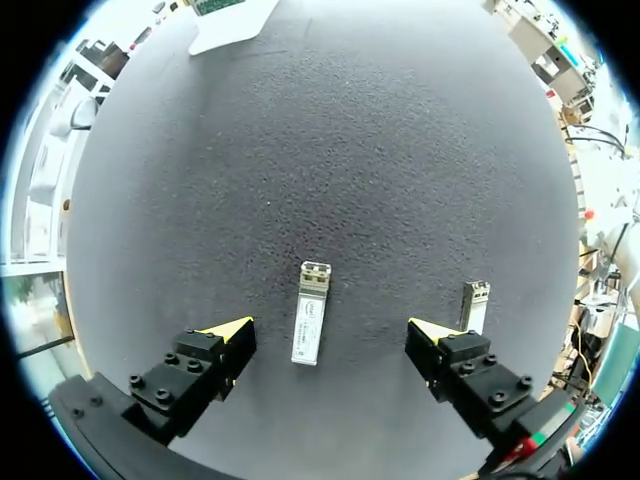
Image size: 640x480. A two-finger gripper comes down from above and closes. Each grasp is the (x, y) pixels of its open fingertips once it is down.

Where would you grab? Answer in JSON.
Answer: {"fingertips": [[276, 309], [345, 320]]}

